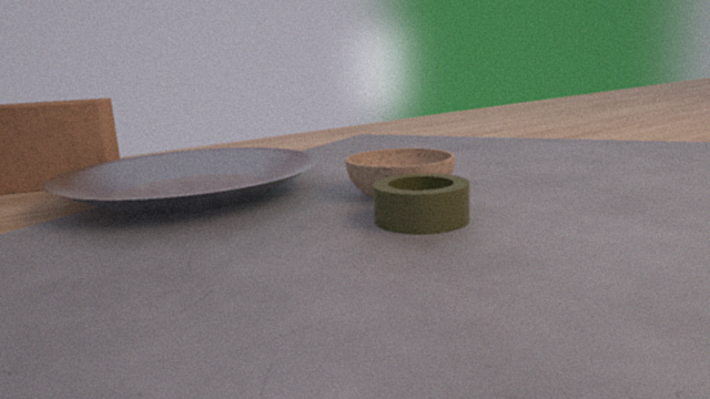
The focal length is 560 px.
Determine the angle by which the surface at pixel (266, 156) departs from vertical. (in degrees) approx. 63°
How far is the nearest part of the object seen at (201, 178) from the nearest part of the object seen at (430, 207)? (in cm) approx. 5.6 cm
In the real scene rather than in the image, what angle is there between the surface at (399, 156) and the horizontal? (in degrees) approx. 82°
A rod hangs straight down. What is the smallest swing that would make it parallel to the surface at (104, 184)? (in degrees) approx. 64°
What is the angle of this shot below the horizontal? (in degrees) approx. 14°
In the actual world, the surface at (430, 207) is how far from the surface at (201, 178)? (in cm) approx. 20.3 cm
